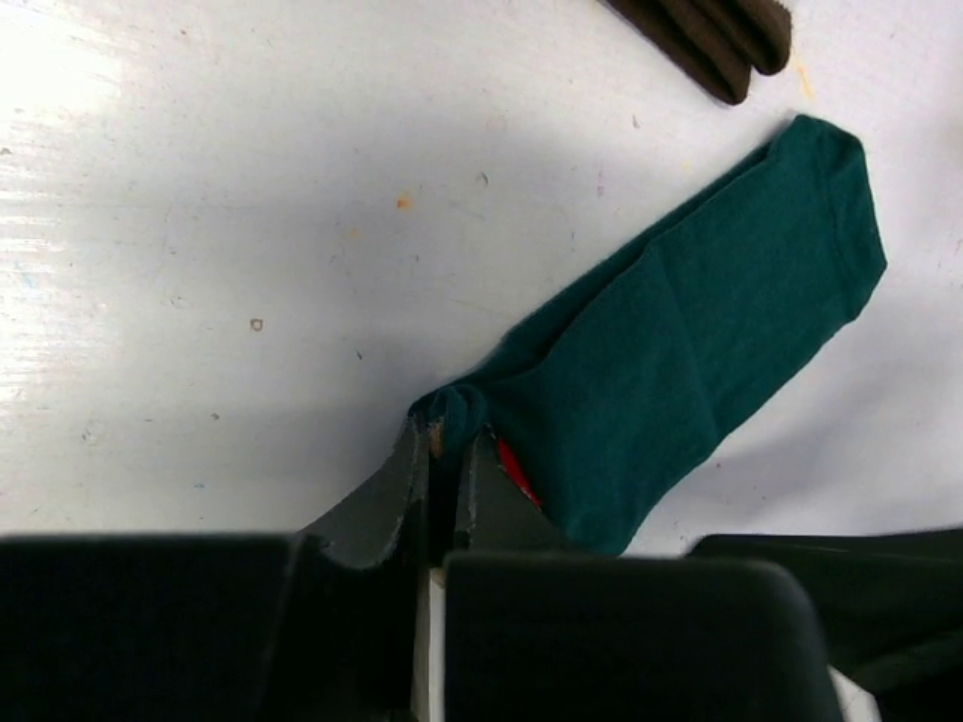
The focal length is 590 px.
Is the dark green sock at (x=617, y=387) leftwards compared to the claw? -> No.
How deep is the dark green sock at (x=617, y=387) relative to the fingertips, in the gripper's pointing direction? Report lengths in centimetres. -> 2.6 cm.
